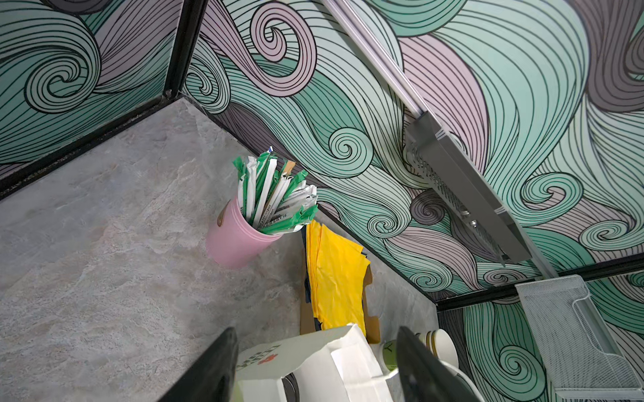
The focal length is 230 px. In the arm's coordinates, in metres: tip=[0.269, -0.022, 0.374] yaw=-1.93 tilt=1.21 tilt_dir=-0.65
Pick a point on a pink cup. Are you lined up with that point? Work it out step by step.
Pink cup: at (235, 243)
Where the gripper would land if lowered straight down: (159, 375)
Offset right in the picture ~ 0.039 m
Offset up in the picture ~ 0.173 m
Picture right, in the arm's axes = (cos(yaw), sin(yaw)) = (cos(-1.93), sin(-1.93)) = (-0.352, -0.936)
Picture up, in the arm's axes = (-sin(yaw), cos(yaw)) = (0.936, -0.352)
Move = offset right * picture right + offset up * picture up = 0.039 * (-0.352, -0.936) + 0.173 * (0.936, -0.352) = (0.148, -0.097) m
New position = tip + move = (0.269, -0.022) + (0.148, -0.097) = (0.417, -0.119) m
Length of the move = sqrt(0.148**2 + (-0.097)**2) = 0.177 m
Lined up (within 0.02 m)? 0.177 >= 0.02, so no
